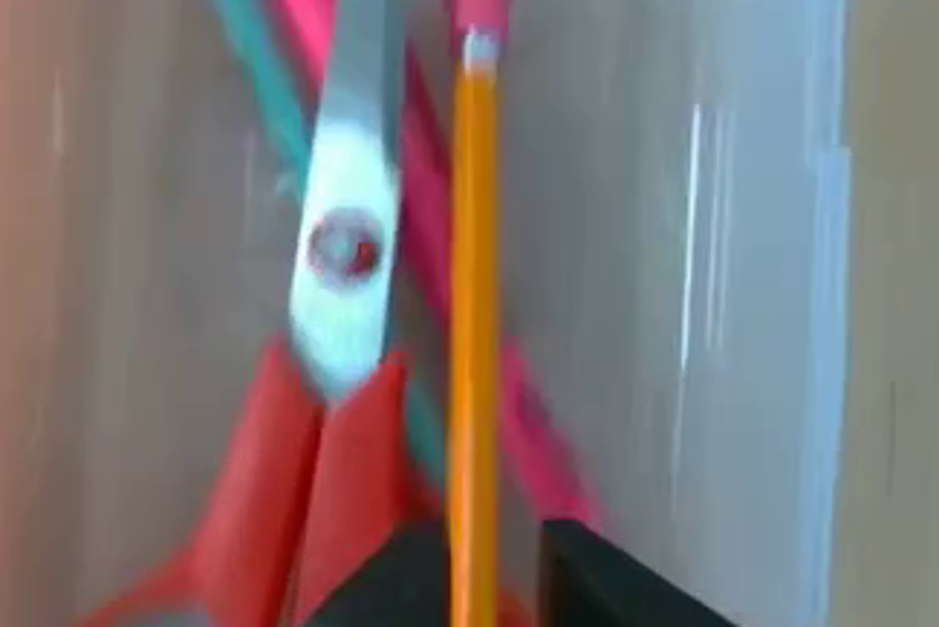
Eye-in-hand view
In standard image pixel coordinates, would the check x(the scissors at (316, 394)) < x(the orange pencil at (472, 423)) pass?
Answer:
yes
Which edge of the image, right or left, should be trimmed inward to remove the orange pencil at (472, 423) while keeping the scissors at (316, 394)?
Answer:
right
